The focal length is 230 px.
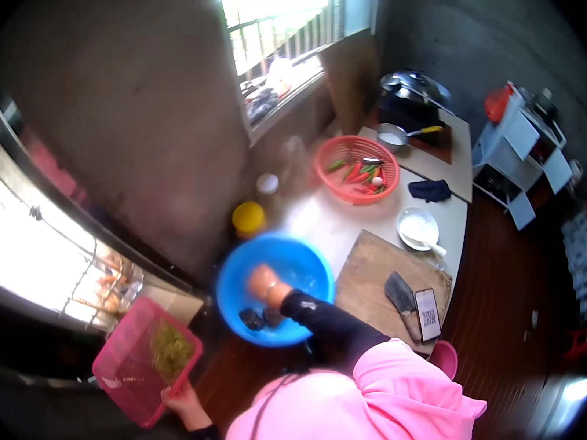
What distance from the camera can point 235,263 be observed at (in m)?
0.663

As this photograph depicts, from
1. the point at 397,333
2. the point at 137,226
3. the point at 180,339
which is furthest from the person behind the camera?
the point at 397,333

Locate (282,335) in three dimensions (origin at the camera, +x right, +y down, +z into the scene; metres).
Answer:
(-0.028, 0.323, 0.570)

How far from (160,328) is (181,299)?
1.096 m

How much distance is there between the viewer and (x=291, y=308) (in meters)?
0.411

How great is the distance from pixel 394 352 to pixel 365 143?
863 millimetres

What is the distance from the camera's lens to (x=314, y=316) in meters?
0.391

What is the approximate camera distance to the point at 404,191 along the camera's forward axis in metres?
0.871

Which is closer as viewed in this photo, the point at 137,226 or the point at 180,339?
the point at 137,226

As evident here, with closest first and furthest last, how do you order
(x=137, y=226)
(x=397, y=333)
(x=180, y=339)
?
1. (x=137, y=226)
2. (x=180, y=339)
3. (x=397, y=333)

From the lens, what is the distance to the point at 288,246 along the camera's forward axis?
0.715 meters

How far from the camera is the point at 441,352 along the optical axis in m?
0.877

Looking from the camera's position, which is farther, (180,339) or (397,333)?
(397,333)

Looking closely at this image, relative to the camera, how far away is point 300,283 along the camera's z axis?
0.680 meters

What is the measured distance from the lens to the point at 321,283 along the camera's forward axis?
2.194 feet

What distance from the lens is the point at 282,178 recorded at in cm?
84.0

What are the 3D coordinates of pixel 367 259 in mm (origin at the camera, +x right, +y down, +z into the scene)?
(236, 125, 683)

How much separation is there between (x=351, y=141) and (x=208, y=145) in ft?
2.110

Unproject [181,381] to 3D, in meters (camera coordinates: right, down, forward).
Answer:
(-0.252, 0.367, 0.366)

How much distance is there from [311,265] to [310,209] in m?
0.244

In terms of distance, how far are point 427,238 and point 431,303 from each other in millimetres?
252

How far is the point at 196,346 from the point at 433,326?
0.682m
